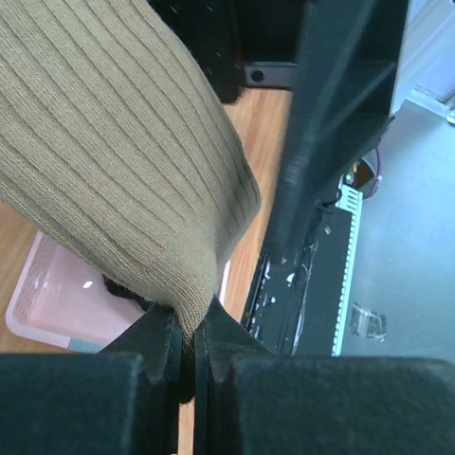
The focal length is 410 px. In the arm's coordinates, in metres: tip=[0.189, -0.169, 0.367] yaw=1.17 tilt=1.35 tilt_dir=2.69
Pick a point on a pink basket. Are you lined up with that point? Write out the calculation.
Pink basket: pixel (66, 313)
Where the gripper would land, going straight down: (191, 282)
Error right in the picture ~ -0.072 m
Error up in the picture ~ 0.079 m, after correcting for the viewing angle (in raw pixels, the point is below the landing spot)
Picture right, in the arm's axes = (cos(yaw), sin(yaw)) = (cos(1.17), sin(1.17)) = (0.390, 0.921)
Picture up, in the arm's axes = (-sin(yaw), cos(yaw)) = (-0.921, 0.390)
Move = error right * picture right + error up * picture up = -0.072 * (0.390, 0.921) + 0.079 * (-0.921, 0.390) = (-0.101, -0.036) m
Target = tip + move = (0.189, -0.169) + (-0.101, -0.036) = (0.088, -0.205) m
Length of the move = sqrt((-0.101)**2 + (-0.036)**2) = 0.107 m
Lined up (within 0.02 m)? 0.107 >= 0.02, so no
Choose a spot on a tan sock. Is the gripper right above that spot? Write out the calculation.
Tan sock: pixel (56, 89)
Where the gripper would land, going straight down: (191, 282)
Error right in the picture ~ -0.048 m
Error up in the picture ~ 0.026 m
Picture right, in the arm's axes = (cos(yaw), sin(yaw)) = (cos(1.17), sin(1.17)) = (0.390, 0.921)
Picture up, in the arm's axes = (-sin(yaw), cos(yaw)) = (-0.921, 0.390)
Move = error right * picture right + error up * picture up = -0.048 * (0.390, 0.921) + 0.026 * (-0.921, 0.390) = (-0.043, -0.034) m
Target = tip + move = (0.189, -0.169) + (-0.043, -0.034) = (0.146, -0.203) m
Length of the move = sqrt((-0.043)**2 + (-0.034)**2) = 0.055 m
Lined up (within 0.02 m)? 0.055 >= 0.02, so no
